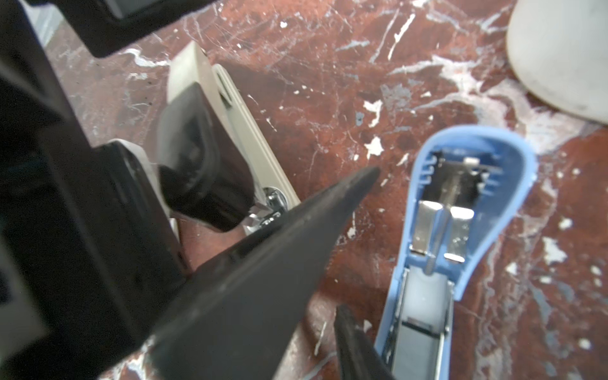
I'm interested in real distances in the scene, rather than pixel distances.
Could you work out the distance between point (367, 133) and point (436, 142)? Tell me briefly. ~2.6 inches
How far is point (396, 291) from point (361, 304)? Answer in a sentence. That's roughly 0.8 inches.
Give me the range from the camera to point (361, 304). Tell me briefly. Close to 4.2 inches.
